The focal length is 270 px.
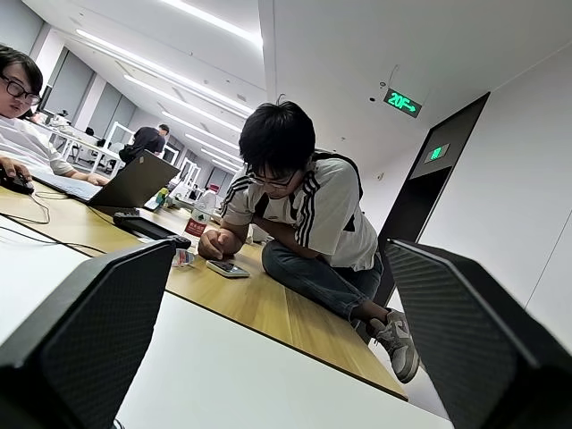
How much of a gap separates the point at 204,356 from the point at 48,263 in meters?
0.26

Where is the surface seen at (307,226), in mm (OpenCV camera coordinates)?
(77, -15, 863)

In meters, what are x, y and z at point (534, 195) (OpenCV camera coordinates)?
(1.266, -0.182, 1.361)

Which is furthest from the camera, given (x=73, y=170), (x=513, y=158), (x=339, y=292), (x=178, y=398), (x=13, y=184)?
(x=513, y=158)

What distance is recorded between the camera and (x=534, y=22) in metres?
1.53

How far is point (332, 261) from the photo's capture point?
3.268 ft

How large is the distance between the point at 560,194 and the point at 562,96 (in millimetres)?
656

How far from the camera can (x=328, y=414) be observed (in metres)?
0.33

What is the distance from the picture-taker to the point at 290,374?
1.240 ft

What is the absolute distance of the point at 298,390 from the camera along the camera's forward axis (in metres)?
0.35

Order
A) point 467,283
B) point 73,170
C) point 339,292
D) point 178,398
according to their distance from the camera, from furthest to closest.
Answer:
point 73,170
point 339,292
point 178,398
point 467,283

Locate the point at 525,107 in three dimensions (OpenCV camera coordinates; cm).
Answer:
(151.3, -77.2, 167.9)

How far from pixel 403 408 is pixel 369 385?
5.7 centimetres

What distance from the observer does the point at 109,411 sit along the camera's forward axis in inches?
2.62

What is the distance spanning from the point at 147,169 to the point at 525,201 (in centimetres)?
176.7

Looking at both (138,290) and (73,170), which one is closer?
(138,290)

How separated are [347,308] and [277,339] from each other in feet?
1.40

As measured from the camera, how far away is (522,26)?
1583 millimetres

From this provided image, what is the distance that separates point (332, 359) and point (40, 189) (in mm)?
850

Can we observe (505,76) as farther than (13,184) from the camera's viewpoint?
Yes

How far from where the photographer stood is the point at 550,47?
1626 mm

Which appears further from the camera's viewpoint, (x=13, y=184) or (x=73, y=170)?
(x=73, y=170)

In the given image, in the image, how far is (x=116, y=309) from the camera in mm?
68
